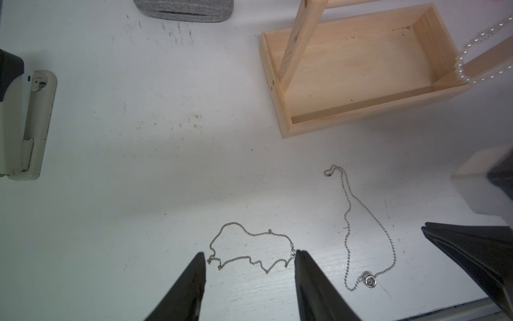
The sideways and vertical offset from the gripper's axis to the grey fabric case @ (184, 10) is 0.110 metres to the left and 0.156 metres up.
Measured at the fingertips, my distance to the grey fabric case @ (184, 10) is 0.350 metres.
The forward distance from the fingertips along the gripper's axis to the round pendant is 0.086 metres.
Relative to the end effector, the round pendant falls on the right.
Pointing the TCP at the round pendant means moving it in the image down.
